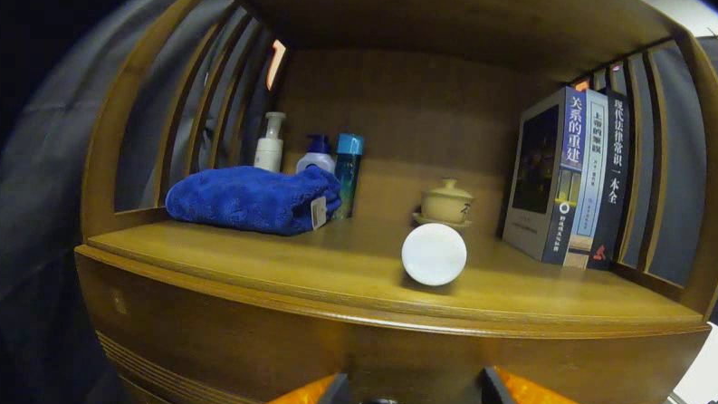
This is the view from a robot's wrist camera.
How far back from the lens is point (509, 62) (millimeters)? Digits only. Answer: 464
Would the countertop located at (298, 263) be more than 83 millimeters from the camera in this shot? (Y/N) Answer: Y
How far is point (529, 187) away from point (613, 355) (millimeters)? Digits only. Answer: 299
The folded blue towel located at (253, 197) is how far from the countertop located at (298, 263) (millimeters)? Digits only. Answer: 112
